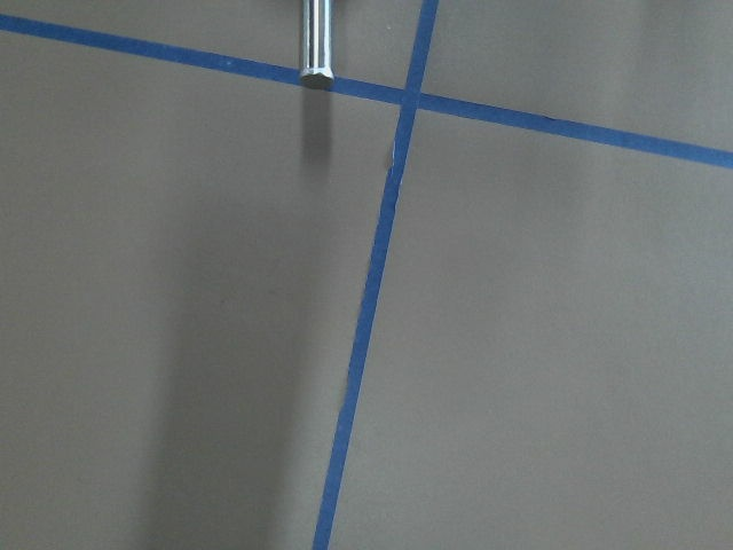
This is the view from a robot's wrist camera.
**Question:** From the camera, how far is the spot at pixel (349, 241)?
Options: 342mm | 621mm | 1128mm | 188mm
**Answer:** 342mm

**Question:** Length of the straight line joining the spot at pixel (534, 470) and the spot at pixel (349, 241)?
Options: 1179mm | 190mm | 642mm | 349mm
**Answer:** 190mm

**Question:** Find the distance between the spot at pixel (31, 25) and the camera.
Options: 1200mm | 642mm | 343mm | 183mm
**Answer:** 343mm

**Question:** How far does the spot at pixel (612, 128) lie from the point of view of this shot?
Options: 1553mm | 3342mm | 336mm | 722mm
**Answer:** 336mm

